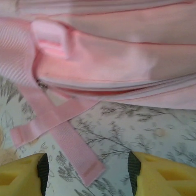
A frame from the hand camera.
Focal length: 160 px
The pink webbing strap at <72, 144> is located 90 millimeters from the end effector's fingertips.
